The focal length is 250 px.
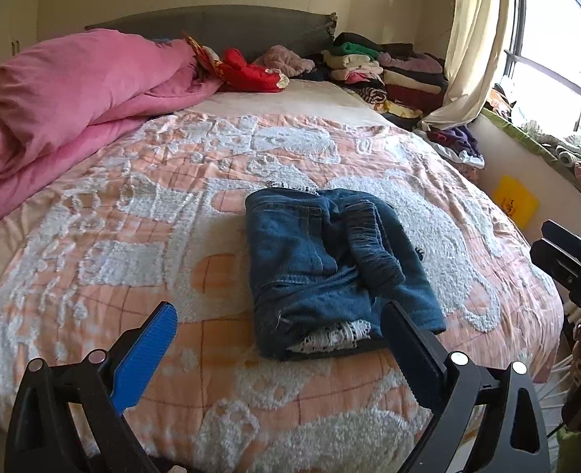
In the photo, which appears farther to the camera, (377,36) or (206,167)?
(377,36)

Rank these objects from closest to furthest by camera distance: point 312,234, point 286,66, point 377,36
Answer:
point 312,234 → point 286,66 → point 377,36

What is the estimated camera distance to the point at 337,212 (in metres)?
0.263

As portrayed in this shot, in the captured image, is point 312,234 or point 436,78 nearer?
point 312,234

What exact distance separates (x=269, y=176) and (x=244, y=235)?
0.470 feet

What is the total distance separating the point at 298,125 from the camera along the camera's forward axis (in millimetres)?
626

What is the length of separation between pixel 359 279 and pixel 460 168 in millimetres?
1537

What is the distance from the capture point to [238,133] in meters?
0.521

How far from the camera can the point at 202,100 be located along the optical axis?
2.591 feet

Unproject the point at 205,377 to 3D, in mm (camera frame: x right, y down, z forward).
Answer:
(-68, 116, 176)

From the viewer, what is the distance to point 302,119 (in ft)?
2.109

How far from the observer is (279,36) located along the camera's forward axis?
151.7 cm

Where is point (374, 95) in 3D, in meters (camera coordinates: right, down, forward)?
(0.578, -0.945, 1.450)

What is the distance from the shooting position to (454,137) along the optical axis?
4.245 feet

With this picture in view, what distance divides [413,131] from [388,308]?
5.752 feet

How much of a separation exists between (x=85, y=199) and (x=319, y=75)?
5.644 ft

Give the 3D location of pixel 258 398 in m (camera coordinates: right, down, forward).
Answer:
(-0.024, 0.131, 0.174)

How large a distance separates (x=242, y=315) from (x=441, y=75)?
2.194 metres

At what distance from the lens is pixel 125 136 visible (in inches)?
19.81

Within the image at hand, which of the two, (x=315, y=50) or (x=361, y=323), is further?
(x=315, y=50)

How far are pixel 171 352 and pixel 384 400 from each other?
0.193m

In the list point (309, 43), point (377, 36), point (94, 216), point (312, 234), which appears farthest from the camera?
point (377, 36)

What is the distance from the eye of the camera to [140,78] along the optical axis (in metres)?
0.421
